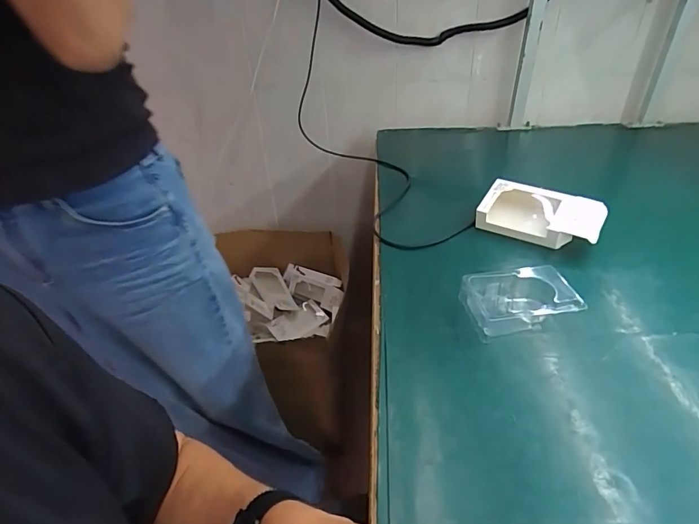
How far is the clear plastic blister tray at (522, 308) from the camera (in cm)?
57.4
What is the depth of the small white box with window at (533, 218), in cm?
70.2
